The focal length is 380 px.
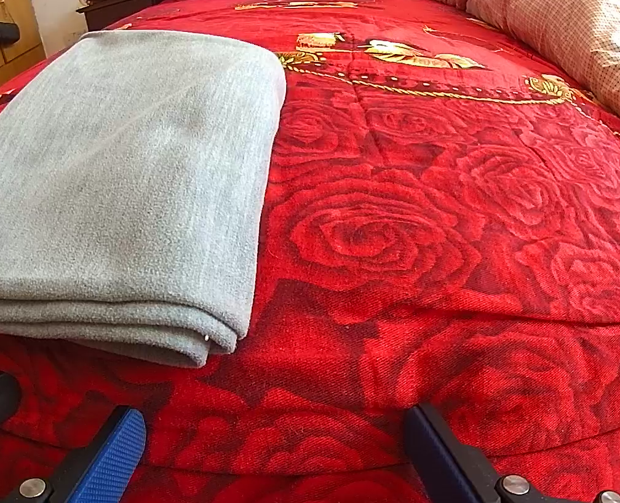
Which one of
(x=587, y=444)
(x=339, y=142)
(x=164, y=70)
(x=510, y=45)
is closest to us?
(x=587, y=444)

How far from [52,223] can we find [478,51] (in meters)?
0.525

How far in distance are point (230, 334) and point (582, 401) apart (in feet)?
0.398

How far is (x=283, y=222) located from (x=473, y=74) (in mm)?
291

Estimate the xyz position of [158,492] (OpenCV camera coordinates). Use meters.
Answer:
(-0.042, 0.067, 0.084)

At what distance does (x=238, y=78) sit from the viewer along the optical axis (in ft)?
0.508

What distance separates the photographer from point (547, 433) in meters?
0.093

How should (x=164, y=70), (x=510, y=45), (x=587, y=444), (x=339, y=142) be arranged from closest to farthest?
(x=587, y=444) → (x=164, y=70) → (x=339, y=142) → (x=510, y=45)

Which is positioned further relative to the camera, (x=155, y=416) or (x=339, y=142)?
(x=339, y=142)

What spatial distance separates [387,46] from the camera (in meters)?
0.374

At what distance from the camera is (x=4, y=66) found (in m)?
1.485

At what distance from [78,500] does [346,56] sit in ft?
1.231

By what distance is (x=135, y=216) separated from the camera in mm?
105

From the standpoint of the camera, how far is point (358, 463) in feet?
0.300

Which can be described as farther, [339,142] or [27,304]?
[339,142]

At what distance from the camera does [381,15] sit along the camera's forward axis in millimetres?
637

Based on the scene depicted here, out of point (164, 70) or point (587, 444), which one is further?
point (164, 70)

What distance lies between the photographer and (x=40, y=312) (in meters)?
0.091

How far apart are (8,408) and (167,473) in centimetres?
6.6

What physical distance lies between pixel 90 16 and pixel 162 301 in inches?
81.88

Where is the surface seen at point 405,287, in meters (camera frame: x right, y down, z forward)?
(0.033, 0.012, 0.128)

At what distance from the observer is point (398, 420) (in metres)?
0.099

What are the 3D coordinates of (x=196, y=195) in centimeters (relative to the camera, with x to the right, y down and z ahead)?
(-3.4, -1.7, 11.0)
